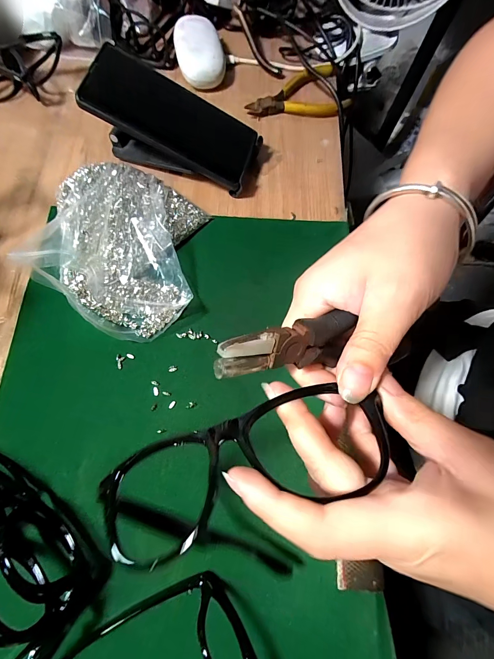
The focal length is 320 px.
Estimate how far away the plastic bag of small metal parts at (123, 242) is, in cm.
29.7
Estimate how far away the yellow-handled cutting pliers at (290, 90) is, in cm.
37.5
